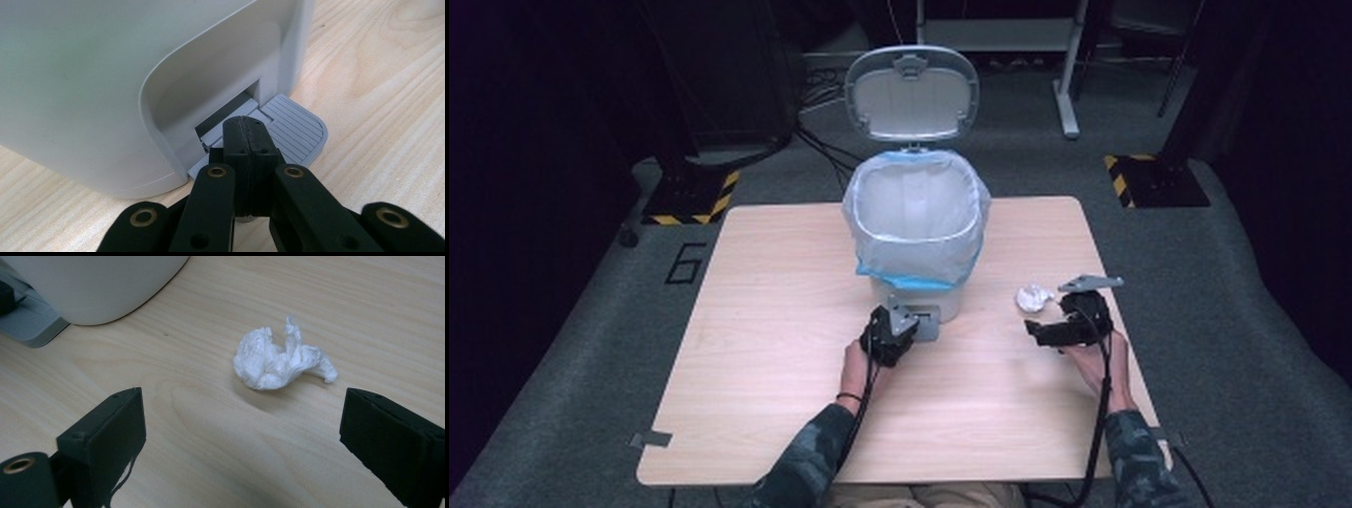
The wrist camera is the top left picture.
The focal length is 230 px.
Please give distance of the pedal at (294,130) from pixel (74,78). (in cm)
~9.8 centimetres

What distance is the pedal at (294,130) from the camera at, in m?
Close to 0.118 metres.

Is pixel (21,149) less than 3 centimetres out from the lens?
nope

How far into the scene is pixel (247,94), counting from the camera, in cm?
About 13.0 centimetres.

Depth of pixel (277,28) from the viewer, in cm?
Roughly 9.0 centimetres from the viewpoint.

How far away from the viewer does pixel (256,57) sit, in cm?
Depth: 9.2 centimetres.

